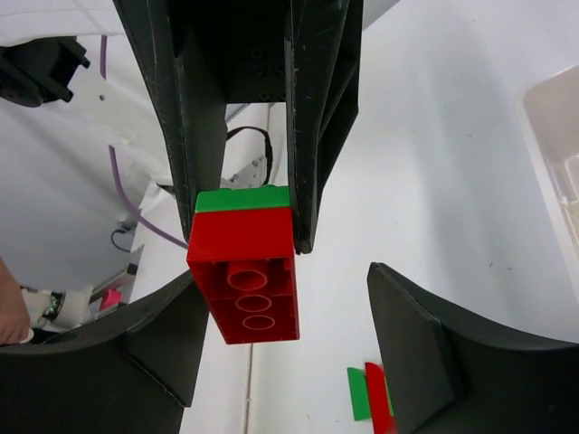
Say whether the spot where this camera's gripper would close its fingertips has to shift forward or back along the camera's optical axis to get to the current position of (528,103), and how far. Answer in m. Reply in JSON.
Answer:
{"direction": "forward", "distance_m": 0.110}

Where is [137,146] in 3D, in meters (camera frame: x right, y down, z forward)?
(-0.210, -0.099, 0.469)

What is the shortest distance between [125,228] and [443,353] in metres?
1.517

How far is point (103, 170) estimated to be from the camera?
123.1 cm

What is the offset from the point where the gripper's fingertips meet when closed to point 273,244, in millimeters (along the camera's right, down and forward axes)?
(-4, -15, -44)

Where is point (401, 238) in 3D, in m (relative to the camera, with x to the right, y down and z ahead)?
(0.118, 0.019, 0.398)

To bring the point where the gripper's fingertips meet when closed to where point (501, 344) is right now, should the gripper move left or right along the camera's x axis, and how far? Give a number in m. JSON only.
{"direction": "right", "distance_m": 0.041}

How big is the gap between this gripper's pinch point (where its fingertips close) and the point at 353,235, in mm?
312

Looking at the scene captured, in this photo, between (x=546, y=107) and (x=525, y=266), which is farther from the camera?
(x=525, y=266)

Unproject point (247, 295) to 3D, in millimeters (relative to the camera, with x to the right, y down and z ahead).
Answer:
(-16, 24, 115)

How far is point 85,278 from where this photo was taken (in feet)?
4.987

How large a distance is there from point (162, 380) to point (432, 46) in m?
0.527

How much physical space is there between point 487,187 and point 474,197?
1.5 centimetres

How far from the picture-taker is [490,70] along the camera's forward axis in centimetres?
39.8

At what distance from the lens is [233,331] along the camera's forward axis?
0.138 meters

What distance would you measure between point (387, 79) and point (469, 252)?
30.5 cm

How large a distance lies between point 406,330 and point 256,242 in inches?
1.98

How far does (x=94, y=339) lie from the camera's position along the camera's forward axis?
72 millimetres

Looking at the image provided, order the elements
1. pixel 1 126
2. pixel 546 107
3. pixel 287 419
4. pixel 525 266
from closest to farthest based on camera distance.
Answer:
pixel 546 107 → pixel 525 266 → pixel 287 419 → pixel 1 126

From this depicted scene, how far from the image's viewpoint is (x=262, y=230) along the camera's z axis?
0.109m

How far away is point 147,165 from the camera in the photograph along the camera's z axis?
1.645ft

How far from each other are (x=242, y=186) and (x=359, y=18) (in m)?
0.569

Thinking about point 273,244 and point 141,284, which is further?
point 141,284

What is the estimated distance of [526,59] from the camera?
0.371 m

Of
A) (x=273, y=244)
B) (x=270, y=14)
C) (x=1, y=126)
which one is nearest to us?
(x=273, y=244)

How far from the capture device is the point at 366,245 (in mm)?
429

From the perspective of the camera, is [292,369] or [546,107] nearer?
[546,107]
